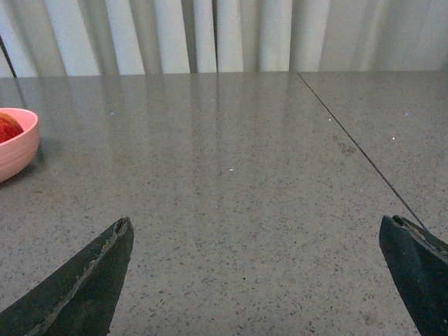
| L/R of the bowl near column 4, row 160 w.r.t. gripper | Left. |
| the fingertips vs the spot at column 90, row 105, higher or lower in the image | Lower. |
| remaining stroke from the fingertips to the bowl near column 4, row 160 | 18.0cm. |
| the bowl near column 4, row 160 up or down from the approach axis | Down. |
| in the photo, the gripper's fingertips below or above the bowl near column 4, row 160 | Below. |
